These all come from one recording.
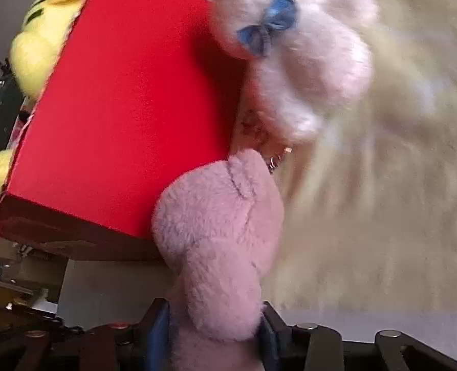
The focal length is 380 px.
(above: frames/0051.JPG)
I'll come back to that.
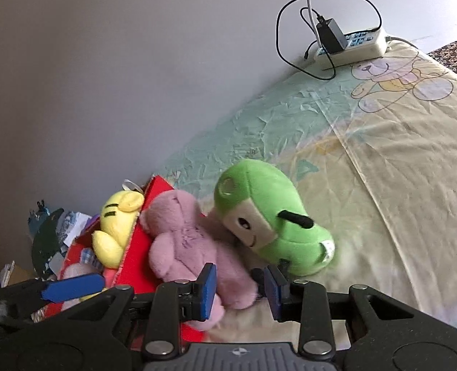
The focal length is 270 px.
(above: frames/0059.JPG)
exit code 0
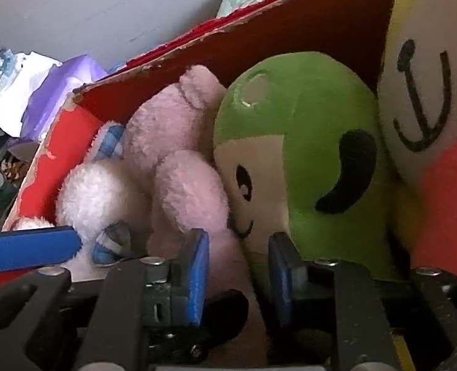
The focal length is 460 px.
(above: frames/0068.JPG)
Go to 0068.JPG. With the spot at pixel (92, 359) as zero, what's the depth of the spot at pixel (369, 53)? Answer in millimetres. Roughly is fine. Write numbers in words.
One hundred fifty-seven millimetres.
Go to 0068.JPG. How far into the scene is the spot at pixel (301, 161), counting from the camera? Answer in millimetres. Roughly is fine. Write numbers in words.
One hundred sixty-five millimetres.
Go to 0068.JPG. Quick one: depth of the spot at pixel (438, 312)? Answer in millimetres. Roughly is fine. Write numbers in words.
Seventy-two millimetres.
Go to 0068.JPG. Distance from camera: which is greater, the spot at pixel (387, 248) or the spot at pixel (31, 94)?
The spot at pixel (31, 94).
